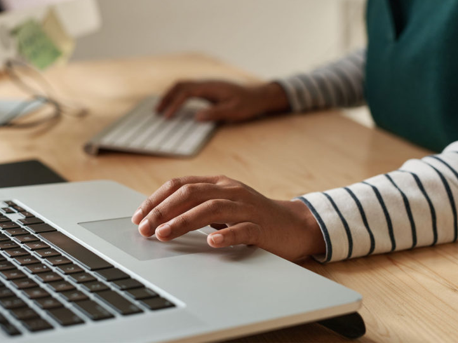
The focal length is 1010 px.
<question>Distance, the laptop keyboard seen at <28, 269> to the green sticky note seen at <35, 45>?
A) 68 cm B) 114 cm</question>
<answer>A)</answer>
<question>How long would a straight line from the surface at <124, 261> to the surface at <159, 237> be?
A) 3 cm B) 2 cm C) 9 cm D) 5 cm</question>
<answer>D)</answer>
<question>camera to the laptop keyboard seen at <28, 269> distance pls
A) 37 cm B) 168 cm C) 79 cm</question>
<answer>C)</answer>
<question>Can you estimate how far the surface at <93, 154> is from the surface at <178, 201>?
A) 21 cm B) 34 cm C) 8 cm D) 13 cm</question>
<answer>B)</answer>
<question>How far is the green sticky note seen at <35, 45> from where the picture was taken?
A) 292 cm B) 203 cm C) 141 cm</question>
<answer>C)</answer>
